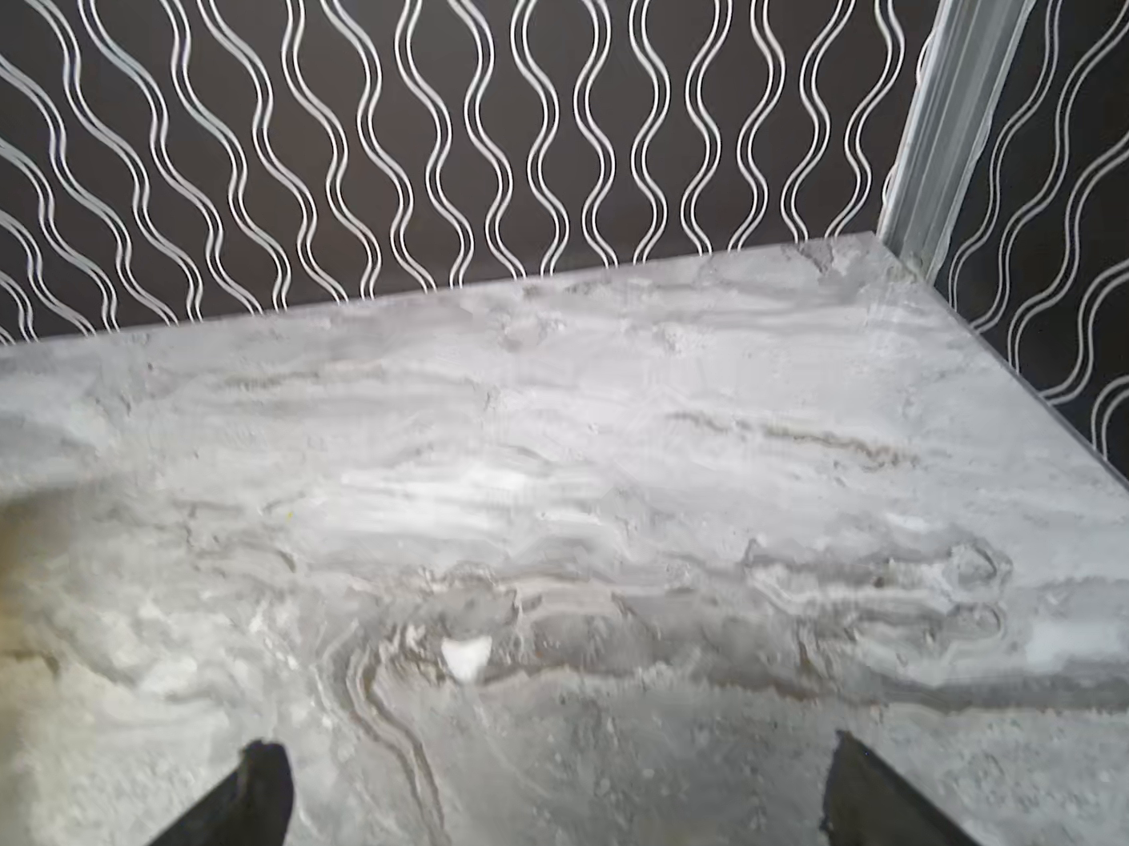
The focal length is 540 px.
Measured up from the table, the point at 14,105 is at 0.15 m.
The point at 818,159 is 0.04 m above the table.
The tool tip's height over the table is 0.10 m.
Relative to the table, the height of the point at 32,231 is 0.07 m.
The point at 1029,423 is 0.00 m above the table.
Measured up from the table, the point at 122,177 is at 0.09 m.
